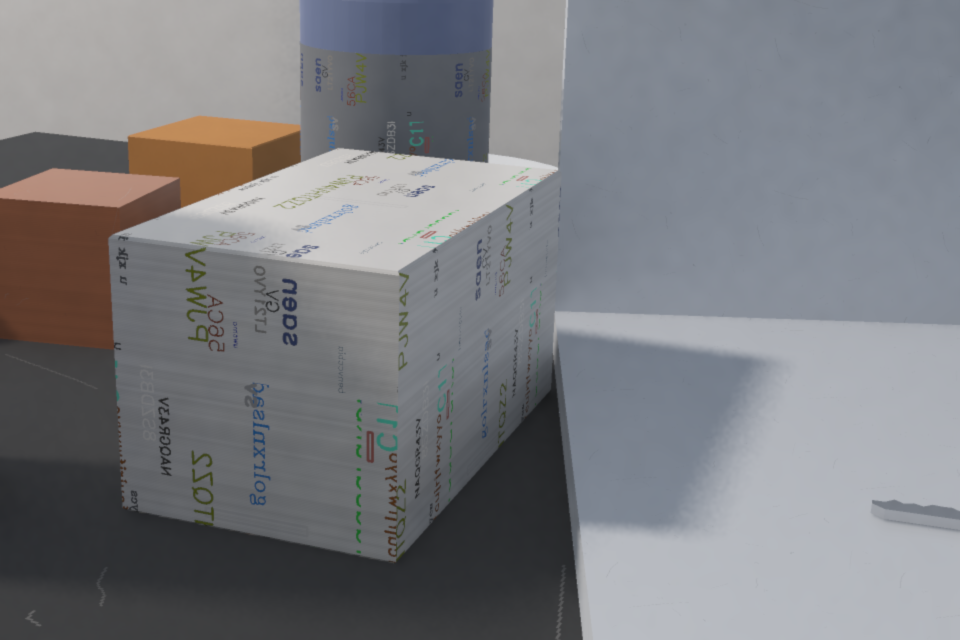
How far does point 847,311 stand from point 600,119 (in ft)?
0.36

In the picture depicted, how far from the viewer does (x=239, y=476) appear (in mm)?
332

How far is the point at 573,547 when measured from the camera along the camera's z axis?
33.6 cm

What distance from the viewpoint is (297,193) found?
374 mm

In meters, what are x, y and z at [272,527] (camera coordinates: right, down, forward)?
(-0.050, 0.050, 0.333)

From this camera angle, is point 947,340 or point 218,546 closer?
point 218,546

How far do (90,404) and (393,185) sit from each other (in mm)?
116

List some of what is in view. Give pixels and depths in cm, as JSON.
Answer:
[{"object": "box", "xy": [333, 345], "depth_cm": 31.3}]

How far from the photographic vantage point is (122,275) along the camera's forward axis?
0.33m

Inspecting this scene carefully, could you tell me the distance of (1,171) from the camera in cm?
73.0

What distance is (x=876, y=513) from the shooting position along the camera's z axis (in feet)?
1.07

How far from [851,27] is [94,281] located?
26.2 cm

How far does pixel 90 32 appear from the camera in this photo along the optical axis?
2.63 m

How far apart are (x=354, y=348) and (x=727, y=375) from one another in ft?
0.49

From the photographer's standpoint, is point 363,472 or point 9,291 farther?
point 9,291

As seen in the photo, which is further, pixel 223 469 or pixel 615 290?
pixel 615 290

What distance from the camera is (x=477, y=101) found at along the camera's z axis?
1.546 feet

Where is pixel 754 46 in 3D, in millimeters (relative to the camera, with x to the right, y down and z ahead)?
(89, -89, 447)
